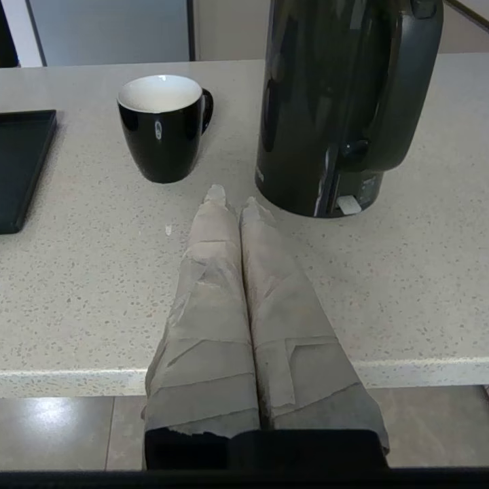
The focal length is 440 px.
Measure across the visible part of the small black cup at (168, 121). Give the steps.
Physical span ≈ 12.0 cm
Edge pixels: (161, 74), (178, 180)
Span in pixels = √((178 − 161)² + (180 − 74)²) = 107 px
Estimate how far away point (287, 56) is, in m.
0.359
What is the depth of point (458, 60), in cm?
73.4
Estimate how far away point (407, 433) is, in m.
1.140
